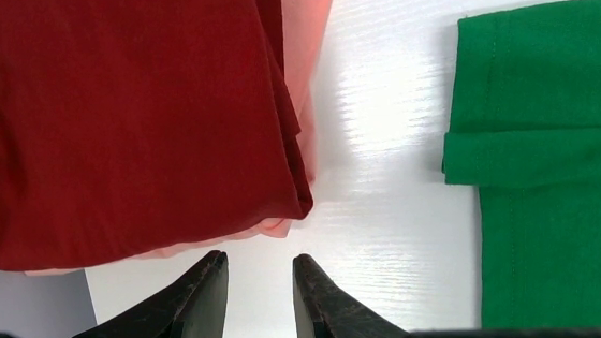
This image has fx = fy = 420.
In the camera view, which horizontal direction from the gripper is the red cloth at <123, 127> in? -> left
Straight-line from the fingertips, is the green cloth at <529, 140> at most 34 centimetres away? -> yes
